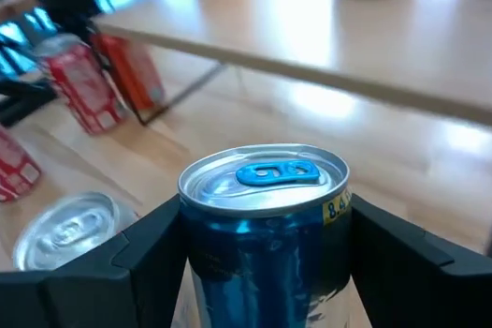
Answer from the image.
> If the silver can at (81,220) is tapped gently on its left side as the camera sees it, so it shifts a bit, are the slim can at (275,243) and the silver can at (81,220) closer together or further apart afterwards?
closer together
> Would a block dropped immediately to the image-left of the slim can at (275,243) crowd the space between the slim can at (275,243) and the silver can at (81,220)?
yes
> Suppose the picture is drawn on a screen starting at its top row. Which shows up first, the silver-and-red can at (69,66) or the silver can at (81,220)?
the silver-and-red can
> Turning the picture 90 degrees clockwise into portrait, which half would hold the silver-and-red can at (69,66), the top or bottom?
top
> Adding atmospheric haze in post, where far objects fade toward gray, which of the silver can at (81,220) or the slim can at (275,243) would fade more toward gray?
the silver can
